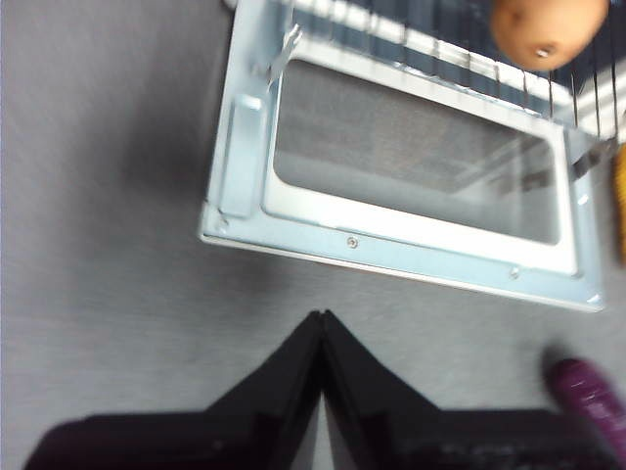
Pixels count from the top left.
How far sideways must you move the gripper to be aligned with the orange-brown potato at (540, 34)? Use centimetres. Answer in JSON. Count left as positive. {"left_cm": -12.2}
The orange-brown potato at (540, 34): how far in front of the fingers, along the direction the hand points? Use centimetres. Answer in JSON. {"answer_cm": 16.7}
